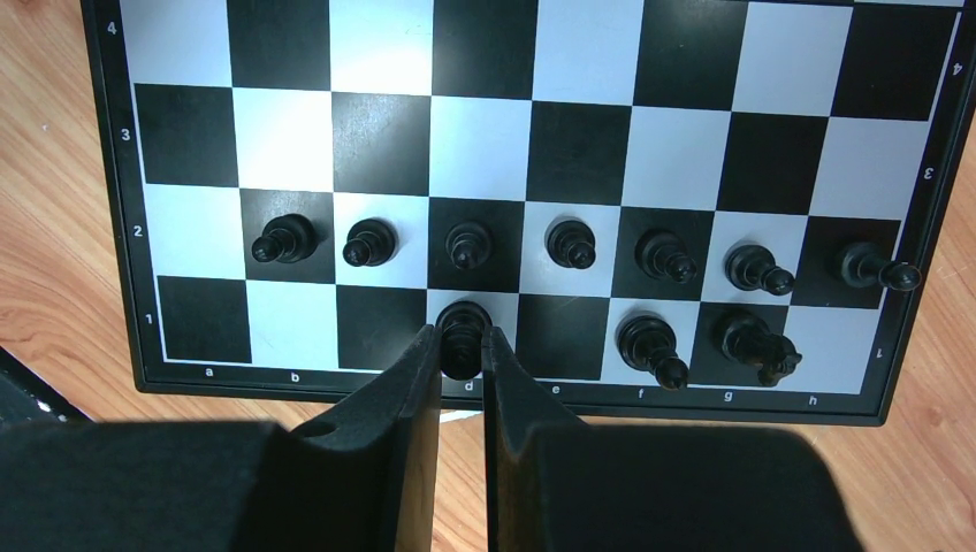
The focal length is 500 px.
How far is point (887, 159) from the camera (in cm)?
15.8
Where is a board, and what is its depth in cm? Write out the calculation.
Location: (733, 123)
Edge pixels: (113, 212), (943, 212)
Size in the image = 943 - 113 = 830 px
True size ≈ 27.6 cm
Depth = focal length * true size / size in the image = 500 * 27.6 / 830 = 16.6 cm
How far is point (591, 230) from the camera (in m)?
0.161
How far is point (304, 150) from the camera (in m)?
0.159
